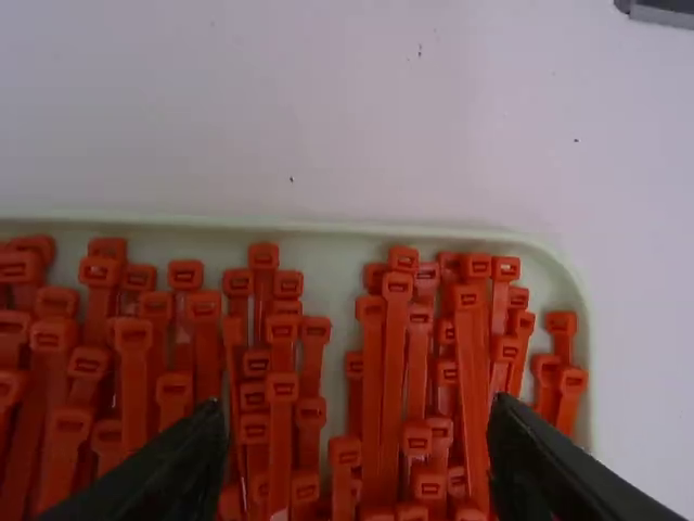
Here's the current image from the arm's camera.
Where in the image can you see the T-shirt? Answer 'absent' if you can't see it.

absent

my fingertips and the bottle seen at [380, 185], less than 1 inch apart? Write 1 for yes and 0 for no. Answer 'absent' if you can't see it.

absent

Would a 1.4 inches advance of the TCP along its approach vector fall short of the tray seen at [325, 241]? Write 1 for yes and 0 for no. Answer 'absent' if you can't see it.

1

